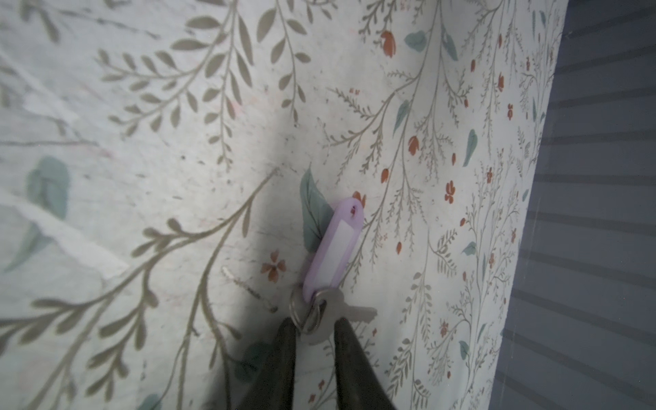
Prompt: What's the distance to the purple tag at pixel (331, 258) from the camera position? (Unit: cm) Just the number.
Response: 9.8

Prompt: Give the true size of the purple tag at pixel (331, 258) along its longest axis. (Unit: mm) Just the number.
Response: 40

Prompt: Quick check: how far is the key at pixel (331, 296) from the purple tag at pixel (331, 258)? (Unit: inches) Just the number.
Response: 0.6

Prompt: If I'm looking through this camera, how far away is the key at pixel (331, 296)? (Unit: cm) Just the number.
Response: 9.6

